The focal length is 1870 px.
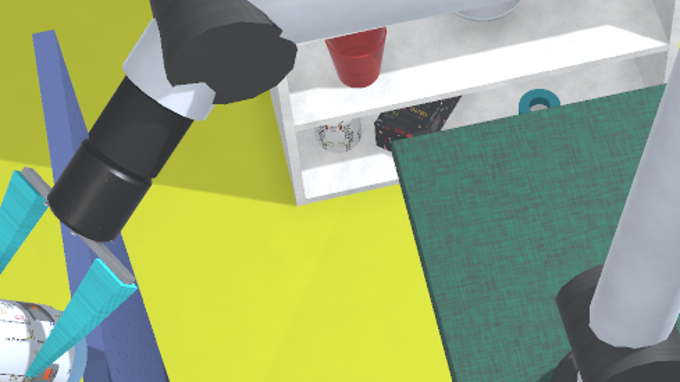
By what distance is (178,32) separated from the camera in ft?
4.05

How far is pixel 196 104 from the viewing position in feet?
4.19

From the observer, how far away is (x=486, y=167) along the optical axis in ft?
6.07

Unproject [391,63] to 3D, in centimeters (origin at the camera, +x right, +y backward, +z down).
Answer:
(7.4, -272.9, -18.6)

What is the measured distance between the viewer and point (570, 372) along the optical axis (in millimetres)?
1689

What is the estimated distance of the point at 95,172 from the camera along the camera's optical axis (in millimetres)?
1290

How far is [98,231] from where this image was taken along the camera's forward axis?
130.3 cm

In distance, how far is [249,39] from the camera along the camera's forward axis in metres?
1.24

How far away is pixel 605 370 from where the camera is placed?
5.023ft

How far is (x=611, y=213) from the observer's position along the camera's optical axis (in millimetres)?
1814
